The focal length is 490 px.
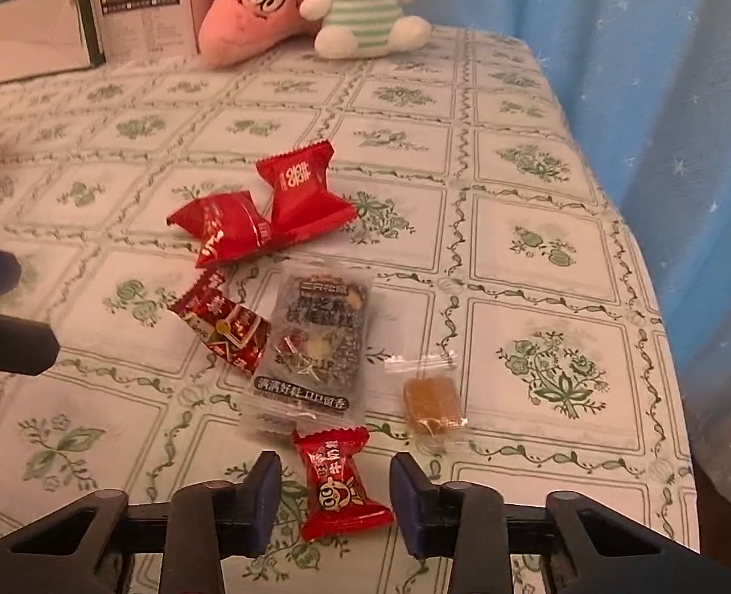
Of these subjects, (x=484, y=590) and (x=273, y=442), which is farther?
(x=273, y=442)

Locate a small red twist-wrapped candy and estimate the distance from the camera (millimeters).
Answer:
[340, 487], 155 millimeters

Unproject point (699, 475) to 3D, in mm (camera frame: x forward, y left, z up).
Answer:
(921, -805, -396)

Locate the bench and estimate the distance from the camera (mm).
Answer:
(548, 206), 295 mm

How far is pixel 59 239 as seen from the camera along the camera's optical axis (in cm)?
26.7

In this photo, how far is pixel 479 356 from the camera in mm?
215

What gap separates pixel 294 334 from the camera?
0.194 m

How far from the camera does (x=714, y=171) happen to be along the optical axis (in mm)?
569

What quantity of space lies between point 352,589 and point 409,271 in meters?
0.155

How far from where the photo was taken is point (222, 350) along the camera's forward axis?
0.644ft

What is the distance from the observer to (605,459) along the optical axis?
179 millimetres

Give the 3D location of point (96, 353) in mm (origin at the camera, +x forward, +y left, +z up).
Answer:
(208, 127, -25)

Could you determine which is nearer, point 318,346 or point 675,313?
point 318,346

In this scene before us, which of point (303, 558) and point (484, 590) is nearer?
point (484, 590)

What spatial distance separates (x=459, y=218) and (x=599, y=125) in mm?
526

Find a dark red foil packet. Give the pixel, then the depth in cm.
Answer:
(224, 322), 19.5 cm

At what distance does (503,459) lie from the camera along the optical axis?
180 mm

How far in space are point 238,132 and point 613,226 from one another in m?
0.269

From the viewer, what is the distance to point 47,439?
0.175m

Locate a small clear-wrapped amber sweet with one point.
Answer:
(432,404)

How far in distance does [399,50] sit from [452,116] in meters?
0.142
